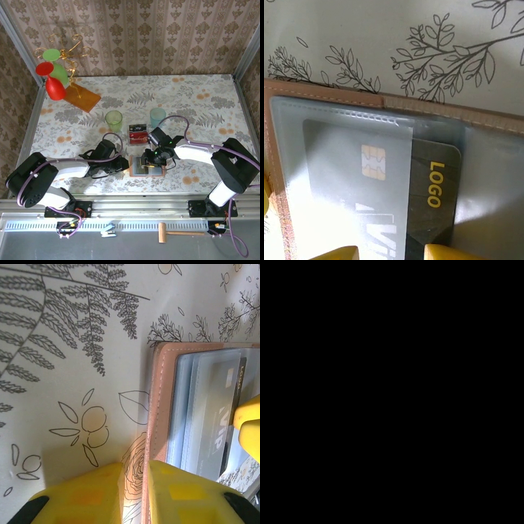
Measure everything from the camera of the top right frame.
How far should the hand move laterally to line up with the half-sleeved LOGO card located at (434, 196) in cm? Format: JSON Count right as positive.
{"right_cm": 1.3}

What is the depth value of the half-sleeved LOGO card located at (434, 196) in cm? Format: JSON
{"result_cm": 8.7}

